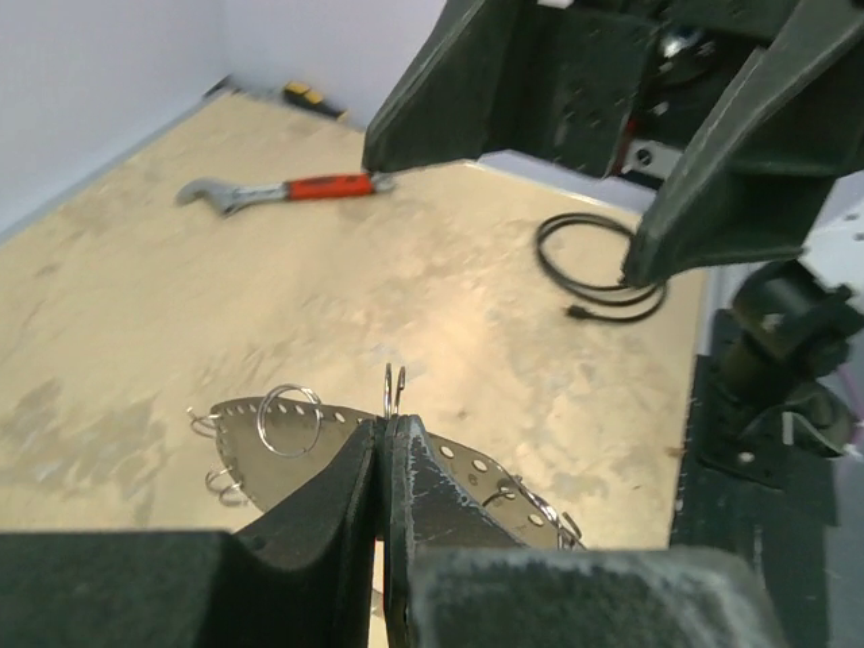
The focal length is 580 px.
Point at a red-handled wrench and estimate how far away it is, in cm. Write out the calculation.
Location: (230, 196)
Endpoints: (177, 198), (387, 191)
Apparent size = sqrt((387 - 177)**2 + (198 - 191)**2) = 210 px
Actual size ~ 24.8 cm
Depth = focal length * actual size / apparent size = 580 * 24.8 / 210 = 68.5 cm
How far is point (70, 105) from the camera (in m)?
0.670
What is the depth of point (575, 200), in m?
0.743
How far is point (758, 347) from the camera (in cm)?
47.7
